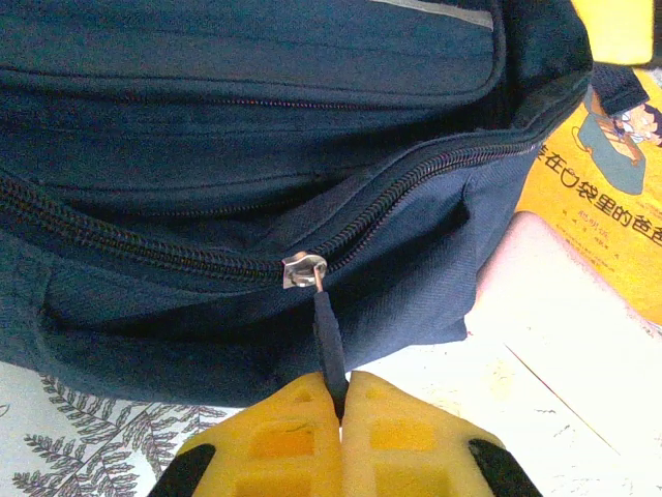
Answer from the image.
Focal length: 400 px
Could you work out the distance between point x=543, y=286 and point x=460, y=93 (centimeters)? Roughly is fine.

Straight line: 10 cm.

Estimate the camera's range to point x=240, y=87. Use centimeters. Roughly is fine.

Maybe 14 cm.

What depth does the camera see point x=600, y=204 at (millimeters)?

Somewhere near 259 mm.

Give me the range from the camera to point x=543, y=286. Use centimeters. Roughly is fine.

Roughly 20 cm from the viewpoint.

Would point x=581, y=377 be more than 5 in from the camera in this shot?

yep

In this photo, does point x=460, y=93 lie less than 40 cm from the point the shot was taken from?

yep

